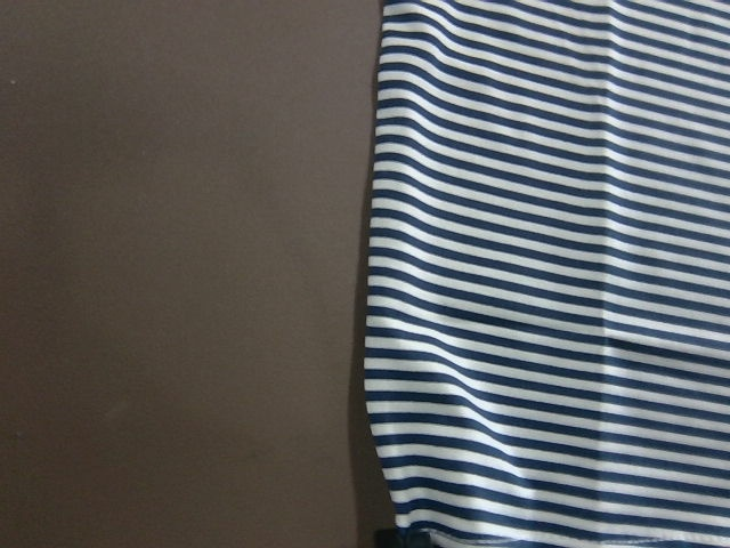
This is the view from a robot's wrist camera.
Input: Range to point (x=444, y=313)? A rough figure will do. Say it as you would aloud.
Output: eighteen centimetres
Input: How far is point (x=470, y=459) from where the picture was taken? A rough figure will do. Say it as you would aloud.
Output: sixteen centimetres
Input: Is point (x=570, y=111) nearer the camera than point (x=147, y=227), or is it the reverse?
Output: point (x=147, y=227)
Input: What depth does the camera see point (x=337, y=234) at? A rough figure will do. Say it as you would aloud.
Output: seventeen centimetres
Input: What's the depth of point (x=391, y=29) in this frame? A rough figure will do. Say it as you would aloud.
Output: eighteen centimetres
